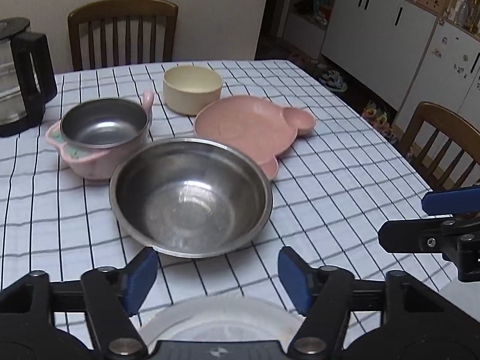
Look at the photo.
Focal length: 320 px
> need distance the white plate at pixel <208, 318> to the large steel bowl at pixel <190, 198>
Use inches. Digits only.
7.0
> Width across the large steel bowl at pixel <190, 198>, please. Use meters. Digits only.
0.185
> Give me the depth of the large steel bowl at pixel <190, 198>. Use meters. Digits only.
0.420
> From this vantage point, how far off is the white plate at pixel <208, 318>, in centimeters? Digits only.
28.3
